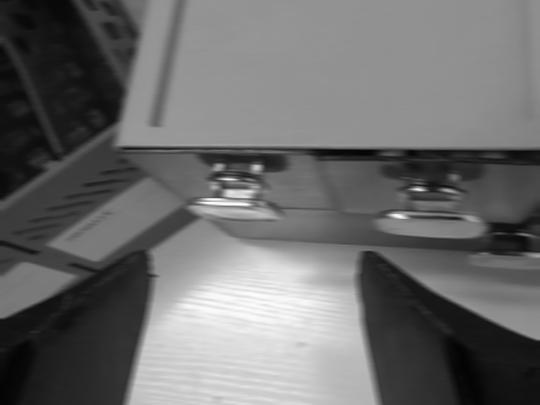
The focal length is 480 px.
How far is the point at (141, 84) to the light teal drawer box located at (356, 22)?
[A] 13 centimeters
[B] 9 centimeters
B
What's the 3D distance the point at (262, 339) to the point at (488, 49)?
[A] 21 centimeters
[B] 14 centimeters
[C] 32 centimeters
A
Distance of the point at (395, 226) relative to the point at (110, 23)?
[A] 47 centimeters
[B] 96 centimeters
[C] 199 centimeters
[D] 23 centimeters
D
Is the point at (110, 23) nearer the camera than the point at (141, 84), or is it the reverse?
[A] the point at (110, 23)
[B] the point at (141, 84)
B
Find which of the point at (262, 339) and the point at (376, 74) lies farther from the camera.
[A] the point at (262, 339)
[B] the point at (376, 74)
A
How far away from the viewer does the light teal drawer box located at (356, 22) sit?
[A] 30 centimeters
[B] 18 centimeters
B
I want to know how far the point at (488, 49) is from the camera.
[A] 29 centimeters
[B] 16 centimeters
B
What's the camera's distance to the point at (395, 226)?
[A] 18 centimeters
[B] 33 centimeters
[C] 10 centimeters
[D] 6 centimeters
A
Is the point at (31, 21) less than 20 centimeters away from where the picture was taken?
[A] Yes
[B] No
B
